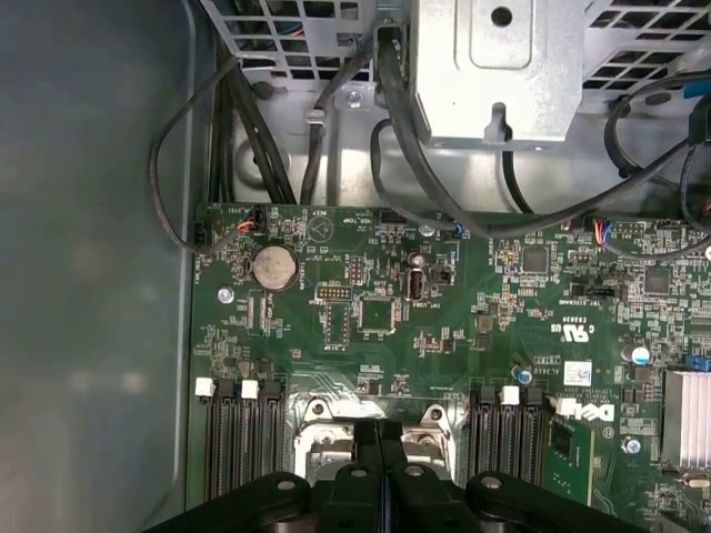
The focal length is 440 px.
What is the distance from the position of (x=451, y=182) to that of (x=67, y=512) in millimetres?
200

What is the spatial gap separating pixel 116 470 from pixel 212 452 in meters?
0.06

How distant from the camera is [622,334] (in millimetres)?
207

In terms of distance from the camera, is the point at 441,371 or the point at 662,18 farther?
the point at 441,371

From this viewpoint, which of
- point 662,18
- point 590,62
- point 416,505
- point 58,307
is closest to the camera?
point 416,505

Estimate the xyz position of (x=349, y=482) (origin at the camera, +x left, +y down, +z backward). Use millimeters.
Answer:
(1, 51, -107)

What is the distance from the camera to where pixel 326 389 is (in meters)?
0.21

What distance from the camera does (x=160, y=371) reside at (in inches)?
7.34

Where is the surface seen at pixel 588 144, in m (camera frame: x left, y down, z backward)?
(-0.119, -0.064, -0.221)

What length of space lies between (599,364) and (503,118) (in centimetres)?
13.9

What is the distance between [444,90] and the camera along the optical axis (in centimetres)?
12.7

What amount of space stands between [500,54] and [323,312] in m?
0.13

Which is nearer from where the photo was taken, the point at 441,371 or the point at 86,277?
the point at 86,277

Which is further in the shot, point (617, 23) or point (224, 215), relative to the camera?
point (224, 215)

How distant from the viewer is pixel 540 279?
0.681ft

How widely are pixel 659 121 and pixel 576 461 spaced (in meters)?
0.17

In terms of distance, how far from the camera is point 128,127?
0.15 meters

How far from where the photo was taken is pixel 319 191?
224 millimetres

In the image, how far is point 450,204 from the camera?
6.48 inches

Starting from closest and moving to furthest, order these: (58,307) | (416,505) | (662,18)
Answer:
(416,505)
(58,307)
(662,18)

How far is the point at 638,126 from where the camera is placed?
222 millimetres

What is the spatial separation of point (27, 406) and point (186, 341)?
0.10 meters

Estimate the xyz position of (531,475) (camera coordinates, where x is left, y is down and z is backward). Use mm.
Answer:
(-83, 95, -204)
